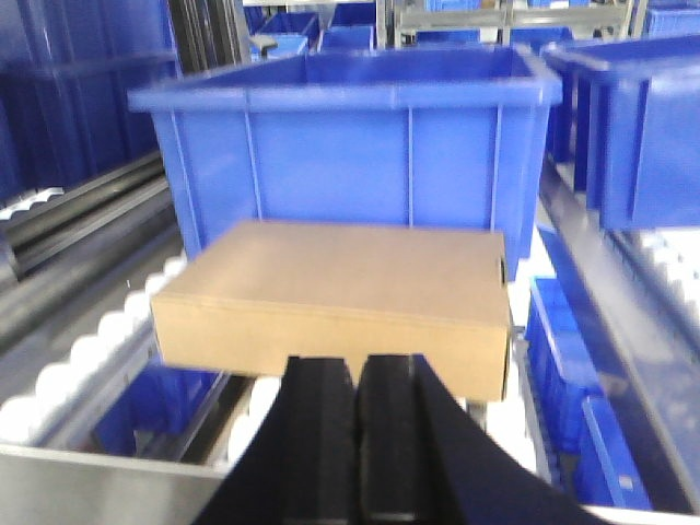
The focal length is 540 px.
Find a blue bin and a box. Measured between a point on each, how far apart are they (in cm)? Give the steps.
Blue bin: at (350, 131), depth: about 44.5 cm
Box: at (335, 301), depth: about 34.2 cm
Offset in the image plane: about 12.9 cm
Depth offset = 44.5 - 34.2 = 10.3 cm
Straight-line distance = sqrt(offset in the image plane^2 + depth offset^2) = sqrt(12.9^2 + 10.3^2) = 16.5 cm
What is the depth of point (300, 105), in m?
0.431
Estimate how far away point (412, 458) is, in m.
0.084
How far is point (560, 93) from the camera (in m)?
0.397
